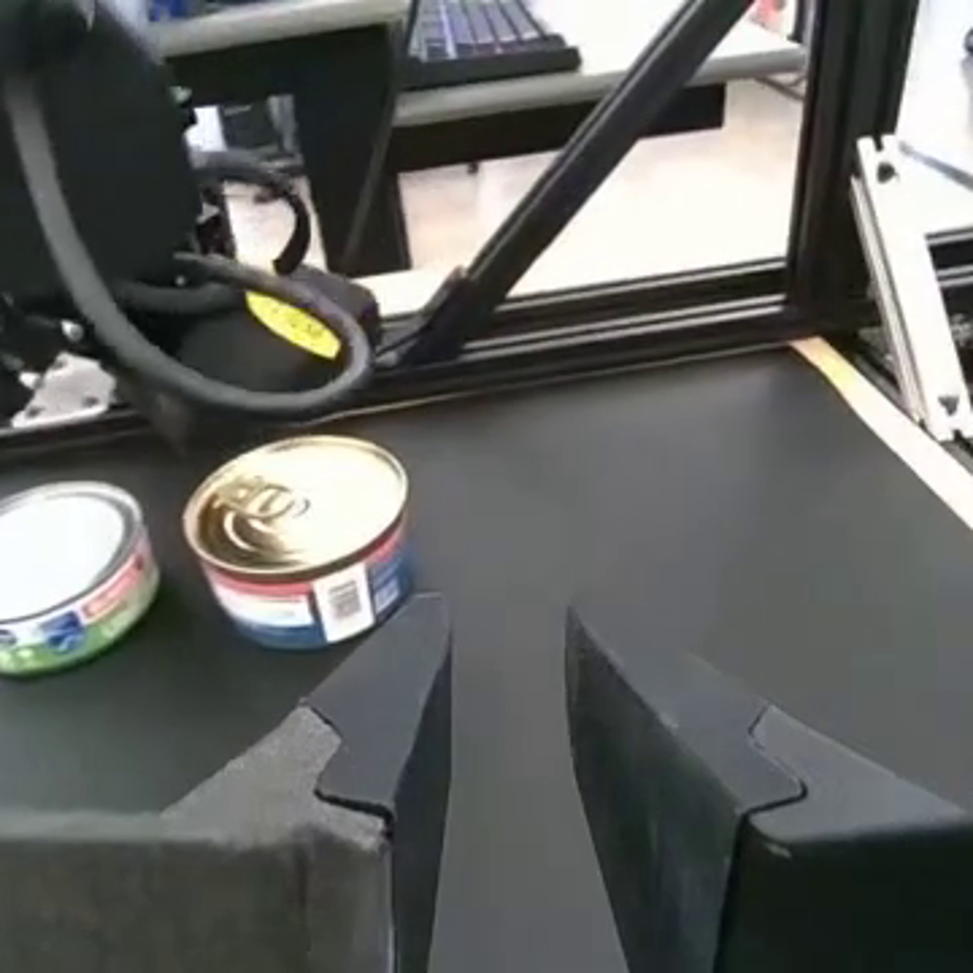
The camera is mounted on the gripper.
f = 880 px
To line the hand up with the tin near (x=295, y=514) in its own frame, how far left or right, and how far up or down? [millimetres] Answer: left by 60, then down by 65
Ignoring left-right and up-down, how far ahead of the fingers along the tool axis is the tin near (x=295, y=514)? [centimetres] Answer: 21.2
